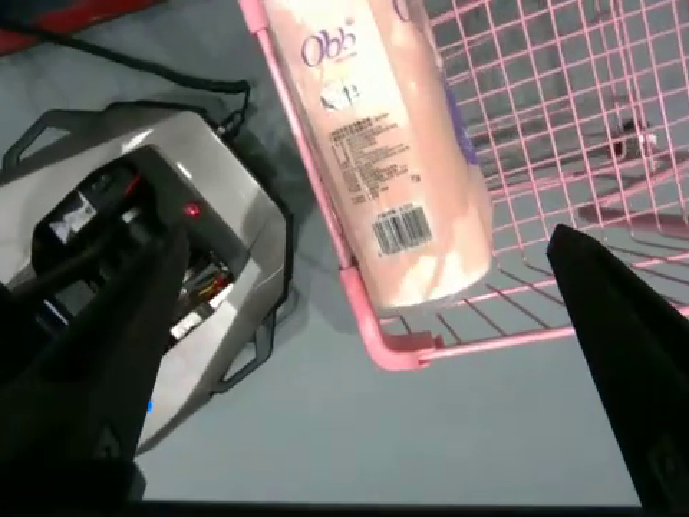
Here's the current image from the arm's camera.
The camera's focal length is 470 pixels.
Operator: The spot at column 183, row 124 — depth? No need to be exact. Use a full sentence.
Robot: The distance between the camera and the spot at column 183, row 124 comes out to 741 mm.
Operator: Measure how far the spot at column 247, row 219 and the spot at column 183, row 124 are from each other. No need to be exact. Use a full sentence.
Robot: The real-world distance between the spot at column 247, row 219 and the spot at column 183, row 124 is approximately 182 mm.
Operator: What is the distance between the camera and the spot at column 302, row 272? No need to be exact. Use a full sentence.
Robot: From the look of it, the spot at column 302, row 272 is 968 mm from the camera.
Operator: please estimate depth for the spot at column 247, row 219
No need to be exact. Use a full sentence.
Robot: The estimated depth of the spot at column 247, row 219 from the camera is 782 mm.
Operator: How far would I have to move to get from the spot at column 537, row 420 to the spot at column 435, row 89 in a straight line? No need to be exact. Use a full sentence.
Robot: The spot at column 537, row 420 and the spot at column 435, row 89 sit about 991 mm from each other.
Operator: What's the 3D distance the spot at column 500, row 381 to the spot at column 551, row 487? No need to be exact. Use a full sentence.
Robot: The distance from the spot at column 500, row 381 to the spot at column 551, row 487 is 325 mm.
Operator: Of the spot at column 435, row 89 and the spot at column 551, row 487, which has the smaller depth? Use a full sentence.
Robot: Measured from the camera, the closer of the spot at column 435, row 89 and the spot at column 551, row 487 is the spot at column 435, row 89.
